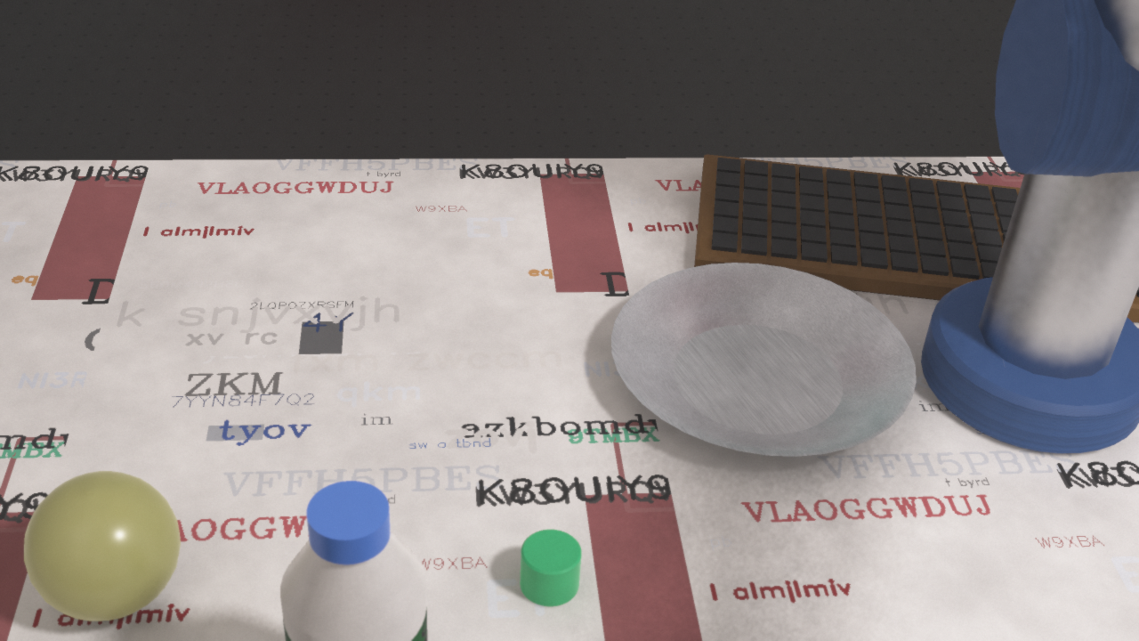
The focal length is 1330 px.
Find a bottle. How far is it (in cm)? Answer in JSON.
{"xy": [353, 573], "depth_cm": 48.6}
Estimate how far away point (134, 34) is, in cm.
303.7
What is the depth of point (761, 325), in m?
0.80
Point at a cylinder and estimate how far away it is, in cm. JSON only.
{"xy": [550, 567], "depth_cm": 61.5}
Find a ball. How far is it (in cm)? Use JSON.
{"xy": [101, 546], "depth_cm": 56.8}
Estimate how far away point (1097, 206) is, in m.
0.66
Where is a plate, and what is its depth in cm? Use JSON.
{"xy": [763, 359], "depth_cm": 77.6}
